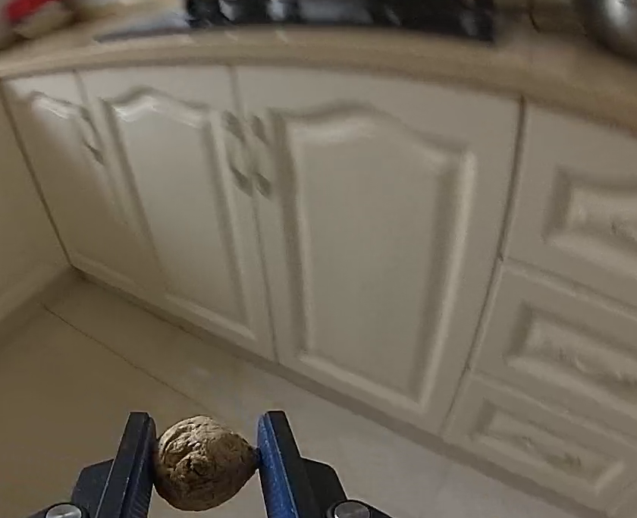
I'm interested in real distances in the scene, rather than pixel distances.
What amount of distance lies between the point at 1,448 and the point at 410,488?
0.973 meters

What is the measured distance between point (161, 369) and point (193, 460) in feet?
3.568

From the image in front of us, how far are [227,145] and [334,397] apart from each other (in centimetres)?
59.8

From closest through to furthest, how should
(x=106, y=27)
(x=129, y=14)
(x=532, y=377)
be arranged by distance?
(x=532, y=377), (x=106, y=27), (x=129, y=14)

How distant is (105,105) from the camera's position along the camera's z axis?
2.645 feet

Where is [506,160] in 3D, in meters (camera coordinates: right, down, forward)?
(0.226, -0.116, 0.512)

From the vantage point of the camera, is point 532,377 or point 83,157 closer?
point 532,377

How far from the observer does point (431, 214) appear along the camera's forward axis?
0.615 meters

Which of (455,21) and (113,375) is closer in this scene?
(455,21)

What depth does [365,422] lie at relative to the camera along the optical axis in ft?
3.249

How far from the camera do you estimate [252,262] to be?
871 millimetres

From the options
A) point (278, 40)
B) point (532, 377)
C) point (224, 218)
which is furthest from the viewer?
point (224, 218)

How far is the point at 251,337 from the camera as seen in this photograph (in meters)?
1.025

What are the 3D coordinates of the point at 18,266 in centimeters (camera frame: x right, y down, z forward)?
(-86.1, 0.8, 115.4)

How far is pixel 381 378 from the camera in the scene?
2.845ft

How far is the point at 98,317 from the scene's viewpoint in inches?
49.13

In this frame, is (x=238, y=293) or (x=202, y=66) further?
(x=238, y=293)

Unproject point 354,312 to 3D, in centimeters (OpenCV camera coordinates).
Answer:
(6.4, 9.2, 80.8)

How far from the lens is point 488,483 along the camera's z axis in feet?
2.834

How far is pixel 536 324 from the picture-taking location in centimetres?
61.3

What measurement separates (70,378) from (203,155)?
2.418ft

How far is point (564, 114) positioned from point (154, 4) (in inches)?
49.17

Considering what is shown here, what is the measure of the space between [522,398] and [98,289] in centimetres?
122.3
